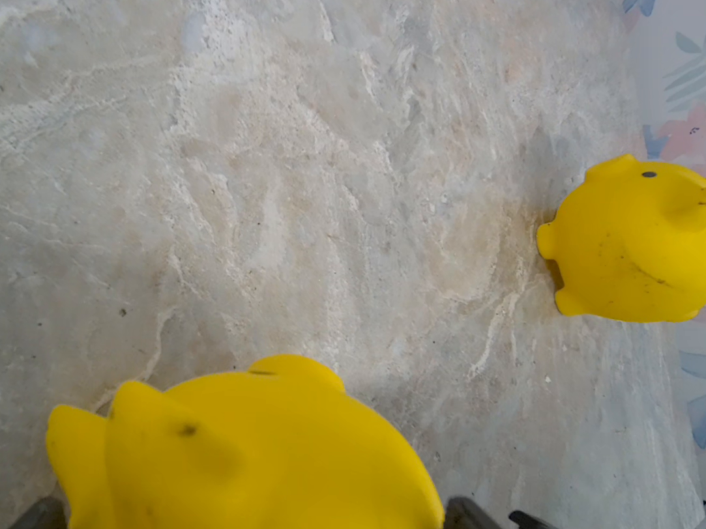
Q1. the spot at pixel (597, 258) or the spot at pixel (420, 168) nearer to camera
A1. spot at pixel (420, 168)

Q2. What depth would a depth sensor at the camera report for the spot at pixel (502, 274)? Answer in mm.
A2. 348

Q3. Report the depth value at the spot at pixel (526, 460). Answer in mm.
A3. 334

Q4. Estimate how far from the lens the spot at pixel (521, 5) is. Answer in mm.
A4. 447

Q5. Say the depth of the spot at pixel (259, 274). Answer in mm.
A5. 187

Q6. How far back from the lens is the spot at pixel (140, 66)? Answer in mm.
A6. 158

